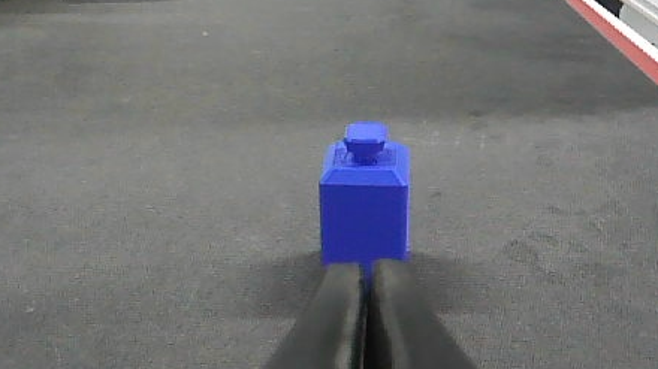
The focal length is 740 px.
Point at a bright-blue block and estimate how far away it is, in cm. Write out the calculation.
Pixel: (365, 175)
Edge pixels: (320, 196), (409, 196)
Apparent size = 409 - 320 = 89 px
Physical size: about 4.6 cm
Distance from the camera = focal length * physical size / apparent size = 740 * 4.6 / 89 = 38.2 cm
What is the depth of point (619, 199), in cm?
51.3
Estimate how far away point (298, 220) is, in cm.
48.8
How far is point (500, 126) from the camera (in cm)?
62.8
